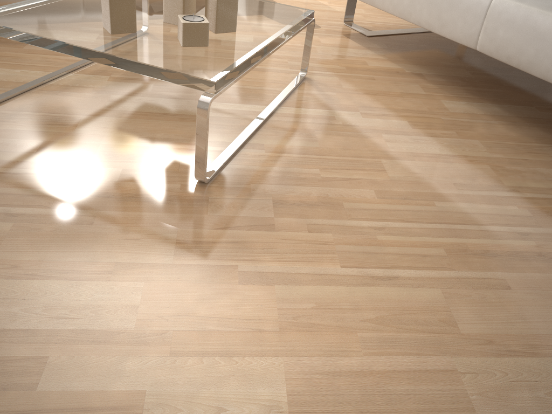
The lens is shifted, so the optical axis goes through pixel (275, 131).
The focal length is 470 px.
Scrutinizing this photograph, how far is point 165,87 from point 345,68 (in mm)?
718

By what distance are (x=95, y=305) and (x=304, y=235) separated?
41 cm

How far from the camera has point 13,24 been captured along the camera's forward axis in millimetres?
1147

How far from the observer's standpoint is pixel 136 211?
3.21ft

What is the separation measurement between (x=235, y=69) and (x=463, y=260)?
2.06 ft

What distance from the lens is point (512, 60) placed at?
149cm

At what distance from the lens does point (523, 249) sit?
101cm

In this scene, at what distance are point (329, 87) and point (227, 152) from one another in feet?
1.99

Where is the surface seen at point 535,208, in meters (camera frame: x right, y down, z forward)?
(0.63, 0.19, 1.15)

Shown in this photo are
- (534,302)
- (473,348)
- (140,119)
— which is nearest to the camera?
(473,348)

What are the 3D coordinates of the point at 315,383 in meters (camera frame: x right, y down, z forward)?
(0.06, 0.37, 0.69)

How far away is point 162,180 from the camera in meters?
1.08

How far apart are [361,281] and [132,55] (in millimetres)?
681

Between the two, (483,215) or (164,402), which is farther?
(483,215)

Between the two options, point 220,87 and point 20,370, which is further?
point 220,87

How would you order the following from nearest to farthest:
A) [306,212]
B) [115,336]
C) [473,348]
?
[115,336] → [473,348] → [306,212]

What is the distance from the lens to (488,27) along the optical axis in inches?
60.6

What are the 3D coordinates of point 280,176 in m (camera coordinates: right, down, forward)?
(0.01, 0.11, 1.15)

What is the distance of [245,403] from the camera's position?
0.65 m

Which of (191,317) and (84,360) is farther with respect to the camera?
(191,317)

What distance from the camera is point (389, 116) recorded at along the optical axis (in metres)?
1.52

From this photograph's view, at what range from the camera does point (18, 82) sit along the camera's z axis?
56.5 inches

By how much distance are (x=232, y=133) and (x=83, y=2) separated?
0.59m
